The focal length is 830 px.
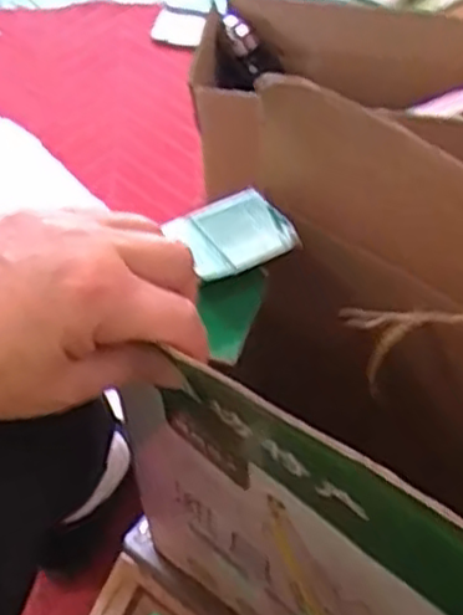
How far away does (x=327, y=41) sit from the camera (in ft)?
2.68

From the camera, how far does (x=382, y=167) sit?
0.39 metres

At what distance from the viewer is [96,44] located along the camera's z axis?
1.12 metres

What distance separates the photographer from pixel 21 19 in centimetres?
117.4

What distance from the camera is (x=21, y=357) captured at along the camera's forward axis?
28.2 cm

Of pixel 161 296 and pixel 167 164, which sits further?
pixel 167 164

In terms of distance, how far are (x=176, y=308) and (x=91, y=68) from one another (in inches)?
33.69

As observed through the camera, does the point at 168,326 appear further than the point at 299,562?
No

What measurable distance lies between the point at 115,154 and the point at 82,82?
0.15m

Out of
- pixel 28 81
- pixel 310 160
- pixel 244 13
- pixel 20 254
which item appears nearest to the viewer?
pixel 20 254

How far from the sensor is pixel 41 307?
280 mm

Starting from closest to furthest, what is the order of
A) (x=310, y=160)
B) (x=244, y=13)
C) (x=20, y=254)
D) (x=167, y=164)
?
(x=20, y=254) → (x=310, y=160) → (x=244, y=13) → (x=167, y=164)

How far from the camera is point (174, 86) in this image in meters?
1.01

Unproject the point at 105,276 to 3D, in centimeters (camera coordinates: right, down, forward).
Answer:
(-4.4, -1.1, 28.9)

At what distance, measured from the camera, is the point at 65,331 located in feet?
0.92

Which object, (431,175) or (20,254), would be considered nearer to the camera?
(20,254)

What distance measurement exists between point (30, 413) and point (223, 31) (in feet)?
1.85

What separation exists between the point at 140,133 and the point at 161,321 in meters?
0.72

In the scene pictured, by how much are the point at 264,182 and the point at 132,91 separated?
62.0 centimetres

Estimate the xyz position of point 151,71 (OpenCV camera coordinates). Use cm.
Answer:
(-9.9, -29.3, 103.8)

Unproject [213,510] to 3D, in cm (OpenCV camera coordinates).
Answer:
(-1.0, 11.3, 46.2)

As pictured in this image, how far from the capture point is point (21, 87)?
109.4 cm

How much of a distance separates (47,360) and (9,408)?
0.03m
